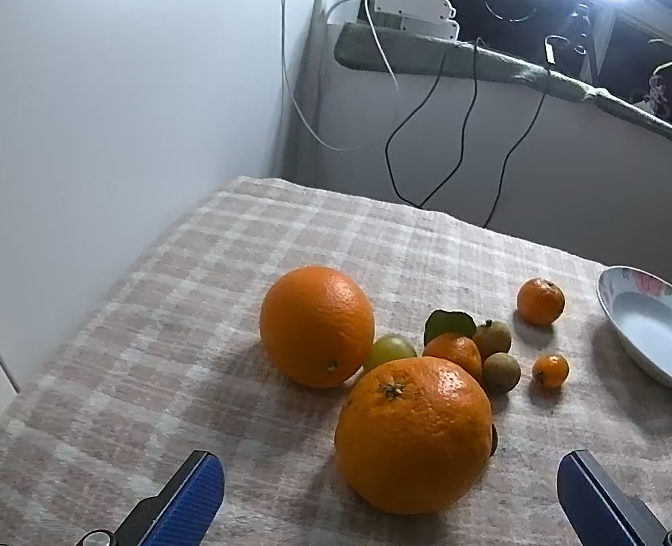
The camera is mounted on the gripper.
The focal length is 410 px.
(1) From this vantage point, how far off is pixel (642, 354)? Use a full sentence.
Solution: The distance between the lens and pixel (642, 354) is 0.235 metres.
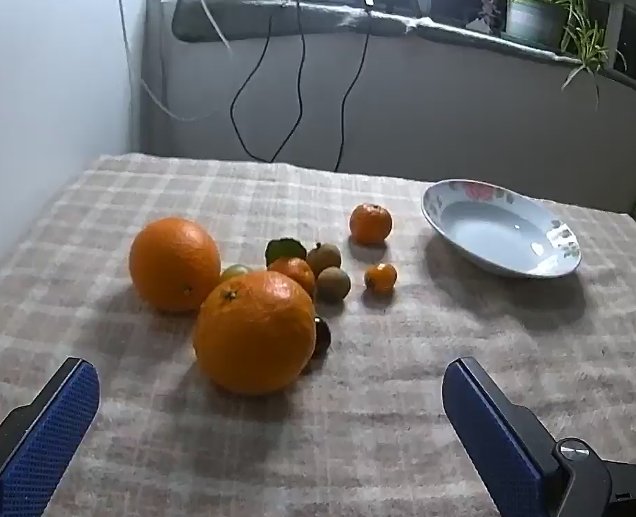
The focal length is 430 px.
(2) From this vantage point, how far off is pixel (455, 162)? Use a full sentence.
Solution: The distance between the lens and pixel (455, 162) is 0.821 metres.
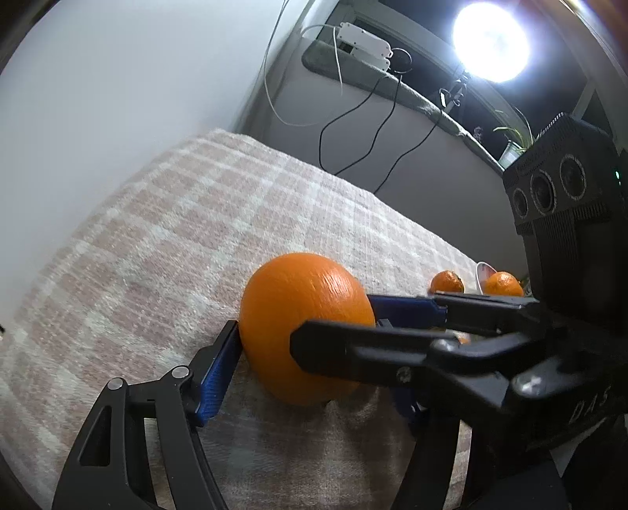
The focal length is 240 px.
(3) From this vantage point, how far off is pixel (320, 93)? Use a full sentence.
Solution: The distance between the lens and pixel (320, 93) is 0.452 metres.
